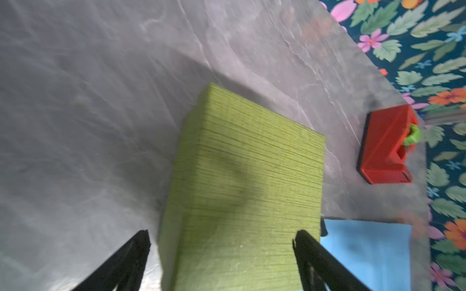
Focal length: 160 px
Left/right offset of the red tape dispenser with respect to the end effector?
34.4 centimetres to the right
